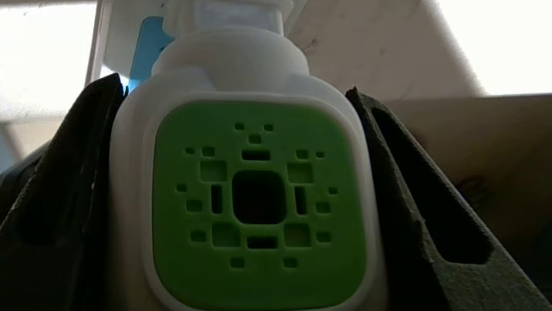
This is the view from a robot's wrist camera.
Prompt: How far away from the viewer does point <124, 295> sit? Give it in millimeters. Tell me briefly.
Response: About 73 mm.

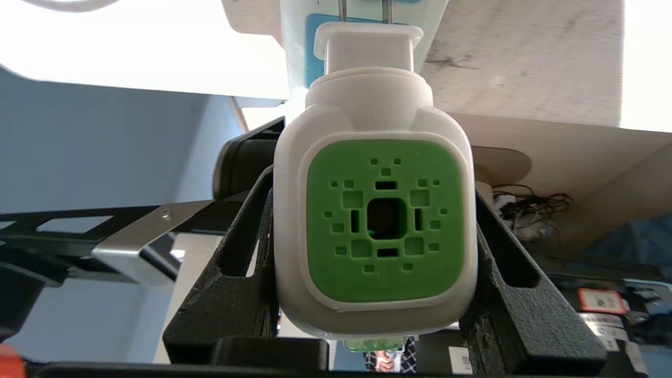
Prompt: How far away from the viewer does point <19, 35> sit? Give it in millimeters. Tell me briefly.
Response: About 185 mm.

